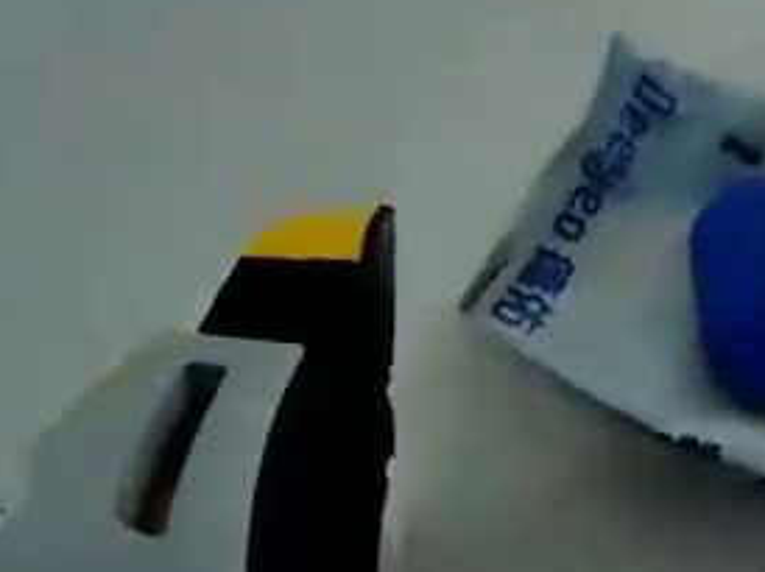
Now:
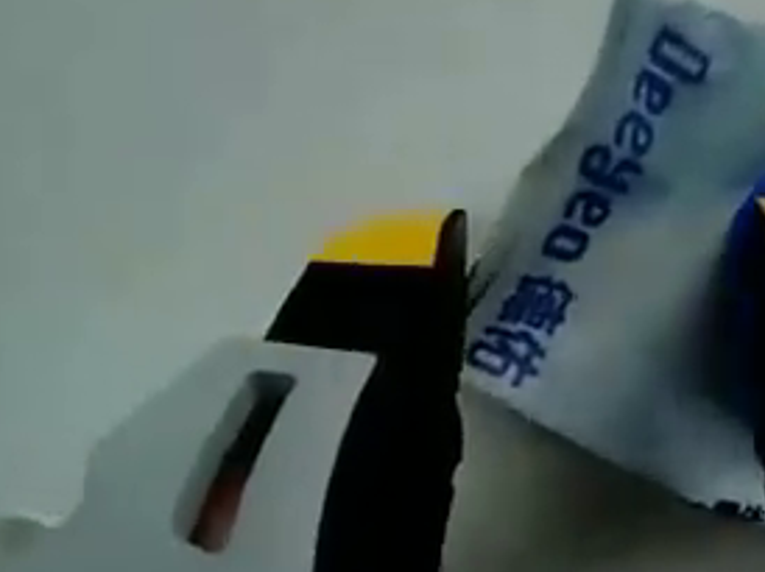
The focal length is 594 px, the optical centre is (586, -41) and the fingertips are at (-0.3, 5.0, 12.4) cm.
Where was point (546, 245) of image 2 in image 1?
[555, 226]
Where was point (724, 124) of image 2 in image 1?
[686, 149]
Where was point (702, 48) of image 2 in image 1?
[671, 92]
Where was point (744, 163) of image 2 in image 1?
[701, 179]
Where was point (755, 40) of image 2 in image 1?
[712, 89]
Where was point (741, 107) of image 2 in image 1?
[699, 137]
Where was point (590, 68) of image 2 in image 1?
[590, 97]
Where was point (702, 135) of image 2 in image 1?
[668, 156]
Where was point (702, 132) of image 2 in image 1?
[668, 154]
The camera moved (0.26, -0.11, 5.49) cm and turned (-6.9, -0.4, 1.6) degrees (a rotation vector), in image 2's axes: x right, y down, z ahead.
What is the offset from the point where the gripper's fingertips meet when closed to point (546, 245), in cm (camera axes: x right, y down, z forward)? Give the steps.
Match in image 1: (555, 226)
Lens distortion: large, but it has little effect on this depth
Without the rotation = (555, 226) rotated by (6.9, 0.4, -1.6) degrees = (567, 145)
Disparity in y = 145 − 245 = -100 px
Pixels from centre = 145 − (-41) = 186 px
Depth = (focal length × move down − pixels from centre × move ahead) ÷ disparity = (594 × (-0.11) − 186 × 5.49) ÷ (-100) = (-65.34 − 1021.14) ÷ (-100) = -1086.48 ÷ (-100) = 10.9 cm
Right of the camera ≈ -0.8 cm
Down from the camera ≈ 5.7 cm
From the fingertips = (right, down, depth) − fingertips = (-0.8, 5.7, 10.9) − (-0.3, 5.0, 12.4) = (-0.5, 0.7, -1.5) cm
Between the fingers? yes
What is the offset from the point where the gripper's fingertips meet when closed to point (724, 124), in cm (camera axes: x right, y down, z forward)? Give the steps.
Match in image 1: (686, 149)
Lens distortion: small
Without the rotation = (686, 149) rotated by (6.9, 0.4, -1.6) degrees = (691, 70)
Disparity in y = 70 − 124 = -54 px
Pixels from centre = 70 − (-41) = 111 px
Depth = (focal length × move down − pixels from centre × move ahead) ÷ disparity = (594 × (-0.11) − 111 × 5.49) ÷ (-54) = (-65.34 − 609.39) ÷ (-54) = -674.73 ÷ (-54) = 12.5 cm
Right of the camera ≈ 3.1 cm
Down from the camera ≈ 3.6 cm
From the fingertips = (right, down, depth) − fingertips = (3.1, 3.6, 12.5) − (-0.3, 5.0, 12.4) = (3.4, -1.4, 0.1) cm
Between the fingers? maybe
